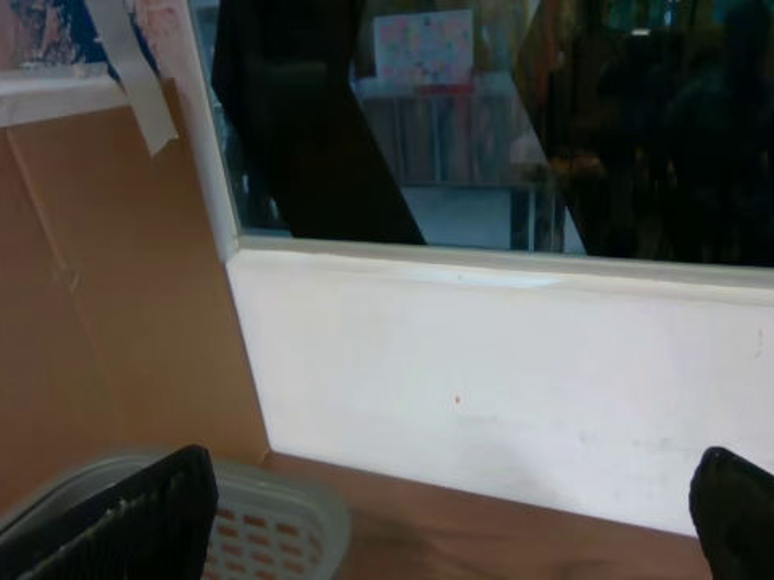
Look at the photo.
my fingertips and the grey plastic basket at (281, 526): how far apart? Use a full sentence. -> Distance from the claw tips to the grey plastic basket at (281, 526) is estimated at 43.4 centimetres.
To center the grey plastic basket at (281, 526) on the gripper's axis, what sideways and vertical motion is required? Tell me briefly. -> Go 14.9 centimetres to the left and 32.0 centimetres down.
